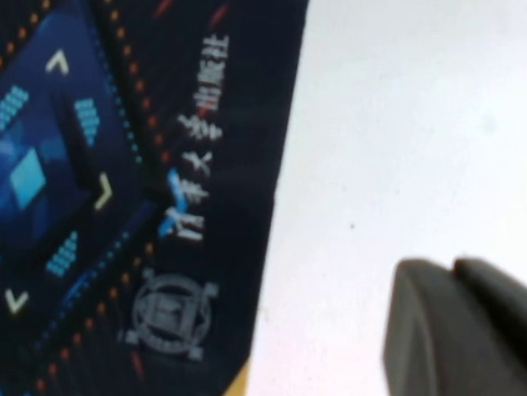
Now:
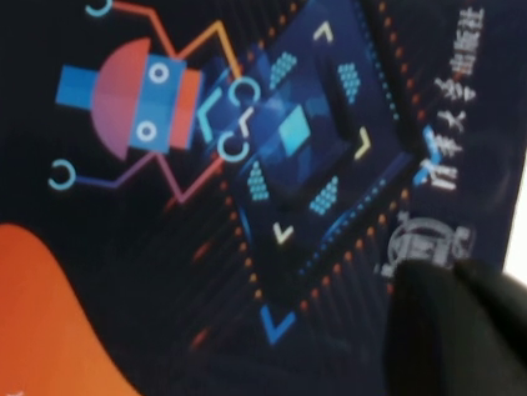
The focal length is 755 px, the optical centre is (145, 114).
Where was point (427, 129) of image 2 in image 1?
[172, 173]
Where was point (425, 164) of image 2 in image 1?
[170, 212]
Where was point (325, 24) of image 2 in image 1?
[59, 53]
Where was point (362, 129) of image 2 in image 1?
[103, 175]
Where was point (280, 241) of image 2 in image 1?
[13, 310]
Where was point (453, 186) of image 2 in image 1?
[200, 237]
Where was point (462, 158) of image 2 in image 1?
[209, 204]
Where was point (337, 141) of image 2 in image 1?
[76, 190]
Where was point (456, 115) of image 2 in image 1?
[201, 156]
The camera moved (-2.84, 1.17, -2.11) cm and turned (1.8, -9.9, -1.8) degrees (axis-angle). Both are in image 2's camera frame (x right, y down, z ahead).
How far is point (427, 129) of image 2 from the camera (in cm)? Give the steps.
In image 1: (172, 173)
Lens distortion: small
Without the rotation = (172, 173) rotated by (-1.8, 9.9, 1.8) degrees = (303, 201)
Shift in x = 303 - 427 = -124 px
Pixels from centre = 303 - 145 = 158 px
Depth = (focal length × move right - pixels from centre × move ahead) / shift = (755 × (-2.84) - 158 × (-2.11)) / (-124) = (-2144.2 - (-333.38)) / (-124) = -1810.82 / (-124) = 14.6 cm
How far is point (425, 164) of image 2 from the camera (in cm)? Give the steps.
In image 1: (170, 212)
Lens distortion: small
Without the rotation = (170, 212) rotated by (-1.8, 9.9, 1.8) degrees = (300, 241)
Shift in x = 300 - 425 = -125 px
Pixels from centre = 300 - 145 = 155 px
Depth = (focal length × move right - pixels from centre × move ahead) / shift = (755 × (-2.84) - 155 × (-2.11)) / (-125) = (-2144.2 - (-327.05)) / (-125) = -1817.15 / (-125) = 14.5 cm
